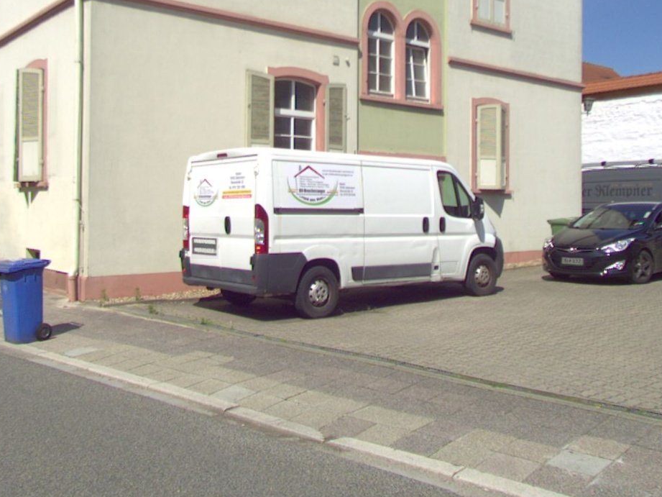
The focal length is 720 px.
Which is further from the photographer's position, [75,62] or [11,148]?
[11,148]

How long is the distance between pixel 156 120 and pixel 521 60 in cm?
995

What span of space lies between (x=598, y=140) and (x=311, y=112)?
658 inches

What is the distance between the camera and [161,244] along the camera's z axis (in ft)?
36.4

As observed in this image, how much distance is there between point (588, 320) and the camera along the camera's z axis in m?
9.33

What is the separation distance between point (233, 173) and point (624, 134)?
802 inches

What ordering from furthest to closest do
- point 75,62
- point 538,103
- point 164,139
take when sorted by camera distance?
point 538,103, point 164,139, point 75,62

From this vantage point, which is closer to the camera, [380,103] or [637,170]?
[380,103]

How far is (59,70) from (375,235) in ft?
18.5

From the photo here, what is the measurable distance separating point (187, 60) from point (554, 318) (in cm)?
664

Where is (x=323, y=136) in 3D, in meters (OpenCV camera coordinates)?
(-0.14, -2.03, 13.19)

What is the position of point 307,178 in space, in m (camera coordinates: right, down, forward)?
(-0.31, -0.88, 9.28)

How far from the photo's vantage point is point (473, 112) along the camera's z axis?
16087 mm

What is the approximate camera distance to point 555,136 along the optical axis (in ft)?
60.0

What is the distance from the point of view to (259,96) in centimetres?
1211

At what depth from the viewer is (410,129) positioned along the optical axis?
48.7 feet

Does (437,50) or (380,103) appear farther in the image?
(437,50)

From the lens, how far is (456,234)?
36.8 ft

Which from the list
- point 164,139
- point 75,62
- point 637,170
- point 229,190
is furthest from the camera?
point 637,170

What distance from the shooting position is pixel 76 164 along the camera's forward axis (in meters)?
10.3

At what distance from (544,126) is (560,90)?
123 cm

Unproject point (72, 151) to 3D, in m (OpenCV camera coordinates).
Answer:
(-3.82, -1.39, 10.31)

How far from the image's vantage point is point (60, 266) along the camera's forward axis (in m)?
11.1
